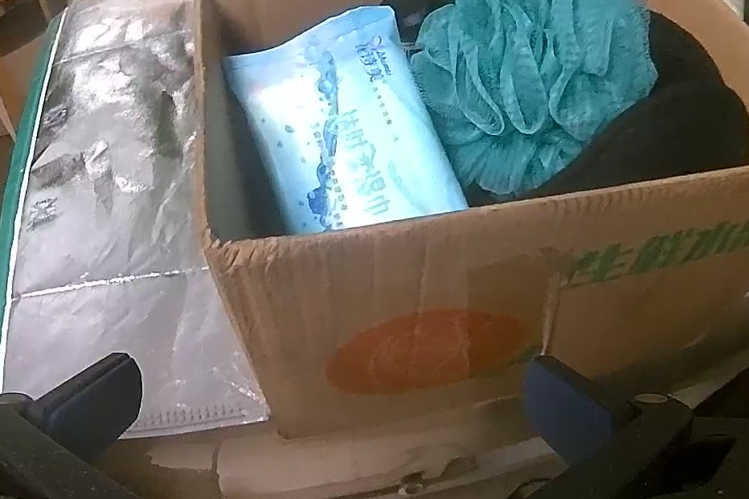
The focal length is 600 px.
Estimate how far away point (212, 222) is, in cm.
17.5
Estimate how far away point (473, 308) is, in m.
0.20
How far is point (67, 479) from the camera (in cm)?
6.9
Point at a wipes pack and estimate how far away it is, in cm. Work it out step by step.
Pixel: (339, 121)
Edge pixels: (262, 164), (422, 103)
Size in pixels = √((422 - 262)² + (164 - 103)²) = 171 px
Physical size ≈ 7.0 cm
Depth = focal length · physical size / size in pixels = 600 · 7.0 / 171 = 24.6 cm
